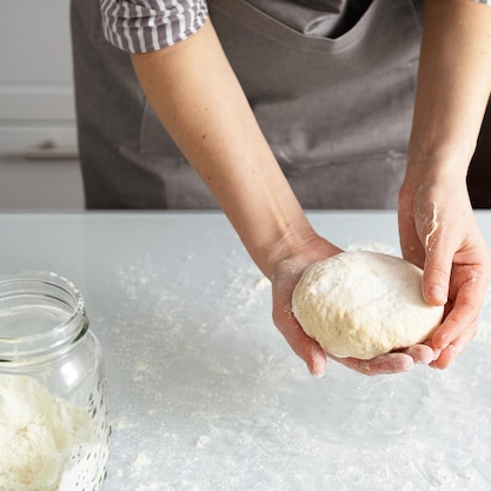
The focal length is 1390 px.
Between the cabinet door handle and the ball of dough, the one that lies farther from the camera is the cabinet door handle.
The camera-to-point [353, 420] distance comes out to 1.22 m.
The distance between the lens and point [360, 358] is 1.22 m.
